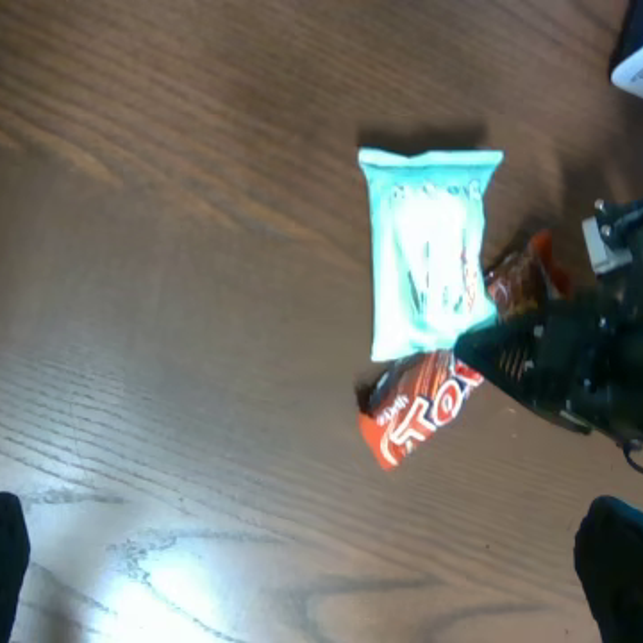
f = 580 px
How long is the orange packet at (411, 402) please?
0.077 m
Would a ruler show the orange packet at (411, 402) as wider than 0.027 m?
yes
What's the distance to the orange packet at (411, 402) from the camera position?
0.368 m
